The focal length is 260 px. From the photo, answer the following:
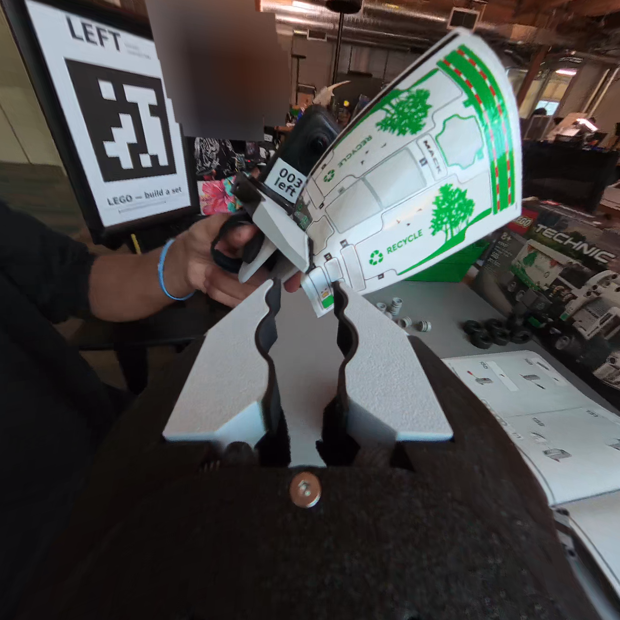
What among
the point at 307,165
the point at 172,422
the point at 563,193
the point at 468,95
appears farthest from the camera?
the point at 563,193

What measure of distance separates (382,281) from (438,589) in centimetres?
12.3

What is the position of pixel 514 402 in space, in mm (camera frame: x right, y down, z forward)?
(274, 124, 348)

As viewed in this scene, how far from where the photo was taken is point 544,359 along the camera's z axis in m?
0.415

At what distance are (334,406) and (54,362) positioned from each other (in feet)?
1.116

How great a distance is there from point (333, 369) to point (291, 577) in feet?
1.113

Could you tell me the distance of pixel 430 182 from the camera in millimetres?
124

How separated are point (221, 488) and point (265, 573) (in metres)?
0.015

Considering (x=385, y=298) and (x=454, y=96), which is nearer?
(x=454, y=96)

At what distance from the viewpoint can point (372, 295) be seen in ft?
1.745

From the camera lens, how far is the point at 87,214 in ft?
1.375

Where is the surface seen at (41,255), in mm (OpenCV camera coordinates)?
(-340, -68, 329)

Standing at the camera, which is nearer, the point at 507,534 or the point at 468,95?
the point at 507,534

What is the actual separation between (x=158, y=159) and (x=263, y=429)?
59.9cm

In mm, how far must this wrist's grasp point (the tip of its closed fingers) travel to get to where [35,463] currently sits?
329

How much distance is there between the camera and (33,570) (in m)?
0.232

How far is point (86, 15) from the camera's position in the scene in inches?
13.57

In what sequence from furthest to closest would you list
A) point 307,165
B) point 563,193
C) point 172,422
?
1. point 563,193
2. point 307,165
3. point 172,422

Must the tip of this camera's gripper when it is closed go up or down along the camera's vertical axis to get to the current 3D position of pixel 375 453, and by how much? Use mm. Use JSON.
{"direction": "down", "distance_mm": 47}

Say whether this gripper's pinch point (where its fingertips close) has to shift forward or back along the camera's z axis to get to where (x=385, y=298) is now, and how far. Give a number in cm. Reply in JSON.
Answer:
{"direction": "forward", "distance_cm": 37.3}

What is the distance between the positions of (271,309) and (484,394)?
37.1 centimetres

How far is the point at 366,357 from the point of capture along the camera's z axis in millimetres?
84

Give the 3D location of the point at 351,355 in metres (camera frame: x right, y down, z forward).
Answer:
(0.014, 0.015, 0.085)

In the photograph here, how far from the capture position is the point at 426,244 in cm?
13.6

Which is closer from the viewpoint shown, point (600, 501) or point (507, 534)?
point (507, 534)

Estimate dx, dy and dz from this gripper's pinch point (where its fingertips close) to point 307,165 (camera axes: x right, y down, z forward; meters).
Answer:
(-0.002, -0.122, 0.094)

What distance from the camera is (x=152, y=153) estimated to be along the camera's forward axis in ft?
1.581
